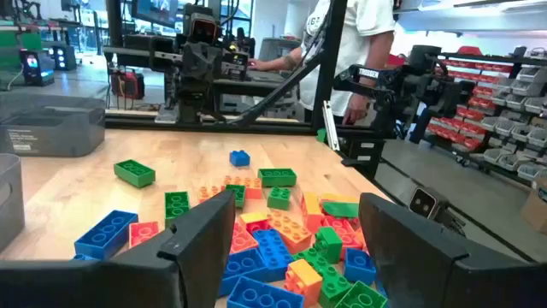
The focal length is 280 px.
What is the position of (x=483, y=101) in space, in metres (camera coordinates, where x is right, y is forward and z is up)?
(2.489, 3.289, 0.672)

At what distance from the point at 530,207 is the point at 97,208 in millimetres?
3038

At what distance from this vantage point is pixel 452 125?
3556mm

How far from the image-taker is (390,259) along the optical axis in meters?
0.087

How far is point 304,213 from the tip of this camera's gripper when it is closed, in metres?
0.297

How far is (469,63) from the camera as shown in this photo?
3.437 m

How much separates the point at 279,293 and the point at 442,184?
290.2cm

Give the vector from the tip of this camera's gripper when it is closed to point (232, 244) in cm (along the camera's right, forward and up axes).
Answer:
(-5.9, 20.3, -7.9)

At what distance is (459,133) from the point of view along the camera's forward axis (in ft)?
11.428

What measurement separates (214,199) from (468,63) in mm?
4305

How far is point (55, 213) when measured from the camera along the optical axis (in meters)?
0.357

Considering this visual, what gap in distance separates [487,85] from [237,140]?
375.8 cm

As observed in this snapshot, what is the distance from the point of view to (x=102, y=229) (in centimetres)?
30.9

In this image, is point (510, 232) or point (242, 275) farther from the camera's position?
point (510, 232)

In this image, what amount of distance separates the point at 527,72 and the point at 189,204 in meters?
3.937

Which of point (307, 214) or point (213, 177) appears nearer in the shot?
point (307, 214)

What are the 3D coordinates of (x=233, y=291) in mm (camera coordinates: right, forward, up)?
(-39, 253, -123)

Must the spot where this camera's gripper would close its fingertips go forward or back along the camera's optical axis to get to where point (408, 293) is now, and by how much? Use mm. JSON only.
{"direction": "back", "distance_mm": 32}

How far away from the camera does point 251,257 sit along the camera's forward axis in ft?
0.992

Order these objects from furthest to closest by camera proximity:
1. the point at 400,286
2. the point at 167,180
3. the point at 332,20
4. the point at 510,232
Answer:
the point at 510,232 > the point at 332,20 > the point at 167,180 > the point at 400,286

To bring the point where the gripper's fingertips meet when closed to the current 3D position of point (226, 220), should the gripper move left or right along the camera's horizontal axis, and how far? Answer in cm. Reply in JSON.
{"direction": "left", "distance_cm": 2.6}

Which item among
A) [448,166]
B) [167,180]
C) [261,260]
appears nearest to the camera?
[261,260]

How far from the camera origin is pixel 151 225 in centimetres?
32.3

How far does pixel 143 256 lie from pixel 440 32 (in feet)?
16.854

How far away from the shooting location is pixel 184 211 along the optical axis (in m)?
0.363

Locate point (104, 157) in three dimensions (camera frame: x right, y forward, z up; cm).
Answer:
(-32.3, 51.9, -0.1)

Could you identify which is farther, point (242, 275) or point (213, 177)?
point (213, 177)
